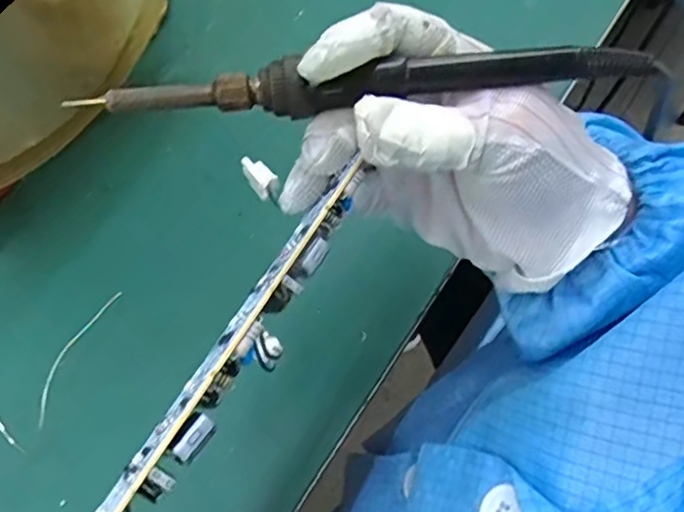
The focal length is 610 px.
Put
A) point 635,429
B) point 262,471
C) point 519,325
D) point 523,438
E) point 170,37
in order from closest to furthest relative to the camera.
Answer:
point 635,429
point 523,438
point 519,325
point 262,471
point 170,37

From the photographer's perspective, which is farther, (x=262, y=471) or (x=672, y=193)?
(x=262, y=471)

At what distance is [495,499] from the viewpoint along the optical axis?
234mm

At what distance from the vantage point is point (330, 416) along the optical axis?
0.994 feet

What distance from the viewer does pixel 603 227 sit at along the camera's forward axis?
0.23 meters

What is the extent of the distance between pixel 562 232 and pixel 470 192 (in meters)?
0.04

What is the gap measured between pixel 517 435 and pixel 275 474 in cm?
12.1

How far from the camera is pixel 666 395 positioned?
0.20m

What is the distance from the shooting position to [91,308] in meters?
0.33

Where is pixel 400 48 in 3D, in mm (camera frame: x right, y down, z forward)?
(22, -76, 223)

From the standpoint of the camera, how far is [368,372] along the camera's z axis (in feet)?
1.00

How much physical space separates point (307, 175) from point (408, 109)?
0.135 ft

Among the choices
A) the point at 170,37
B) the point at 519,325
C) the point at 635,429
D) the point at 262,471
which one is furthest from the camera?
the point at 170,37

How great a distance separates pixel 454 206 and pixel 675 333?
0.297ft

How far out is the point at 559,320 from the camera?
0.834 ft

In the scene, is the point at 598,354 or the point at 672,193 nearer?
the point at 598,354

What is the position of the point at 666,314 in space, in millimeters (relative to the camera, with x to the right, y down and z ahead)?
(109, 20, 205)

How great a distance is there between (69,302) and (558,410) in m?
0.26

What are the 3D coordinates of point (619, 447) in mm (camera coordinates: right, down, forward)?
(95, 66, 209)

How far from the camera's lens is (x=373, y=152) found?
0.664ft

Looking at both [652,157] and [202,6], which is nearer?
[652,157]

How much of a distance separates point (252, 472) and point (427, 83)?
0.20m

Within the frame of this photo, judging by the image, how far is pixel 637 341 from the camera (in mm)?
209
